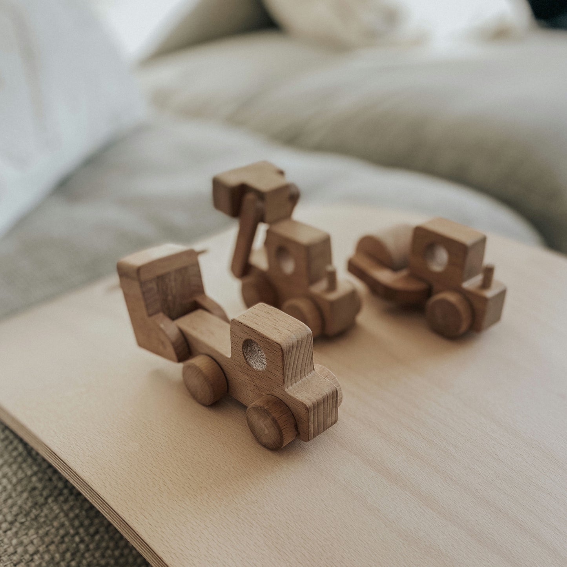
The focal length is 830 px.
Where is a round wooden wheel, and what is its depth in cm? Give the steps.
Position in the image: (271, 422)
Edges: (256, 400), (287, 444)
Span in the image = sqrt((287 - 256)^2 + (444 - 400)^2) = 54 px
Real span ≈ 2.3 cm
Depth = focal length * real span / span in the image = 830 * 2.3 / 54 = 35.4 cm
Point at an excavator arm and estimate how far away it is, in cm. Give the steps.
Position in the image: (253, 203)
Edges: (234, 274), (265, 161)
Span in the image = sqrt((265 - 234)^2 + (274 - 161)^2) = 117 px
Real span ≈ 5.8 cm
Depth = focal length * real span / span in the image = 830 * 5.8 / 117 = 41.1 cm
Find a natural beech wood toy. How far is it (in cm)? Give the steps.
Position in the image: (229, 348)
Edges: (119, 261), (330, 426)
Span in the image = sqrt((330 - 119)^2 + (426 - 261)^2) = 268 px
Real span ≈ 11.9 cm
Depth = focal length * real span / span in the image = 830 * 11.9 / 268 = 36.9 cm
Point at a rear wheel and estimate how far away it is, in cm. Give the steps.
Position in the image: (205, 379)
Edges: (192, 358), (216, 401)
Span in the image = sqrt((216 - 192)^2 + (401 - 358)^2) = 49 px
Real span ≈ 2.2 cm
Depth = focal length * real span / span in the image = 830 * 2.2 / 49 = 37.3 cm
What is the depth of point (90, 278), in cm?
50.5
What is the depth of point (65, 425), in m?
0.38
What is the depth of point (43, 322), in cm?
45.7
